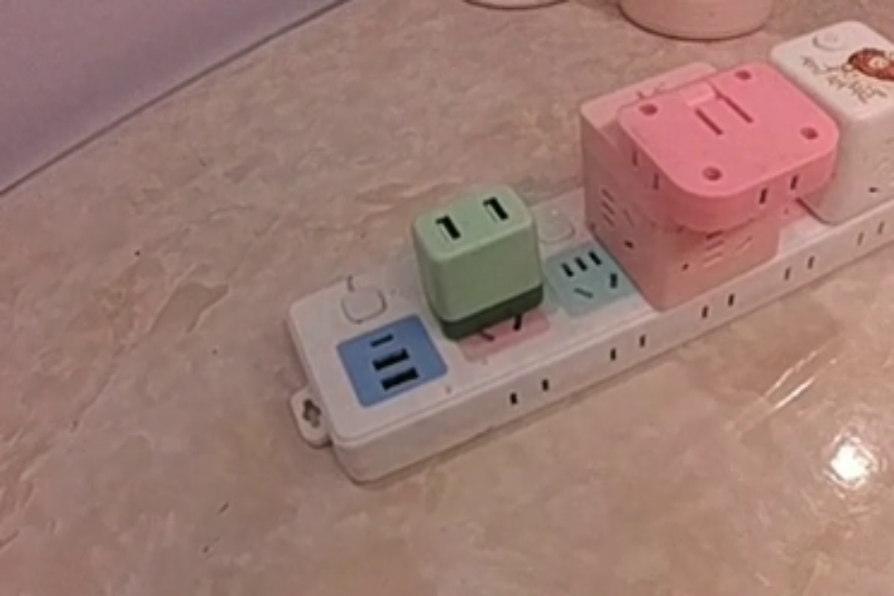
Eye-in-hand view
Which of the green cube located at x=477, y=243 or the white adapter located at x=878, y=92 could be slid right, as the camera sees it, without getting any closer to the other?
The white adapter.
If the hand sits mid-frame, which side of it, left or right, has more room to spare because of the white adapter?
Left.
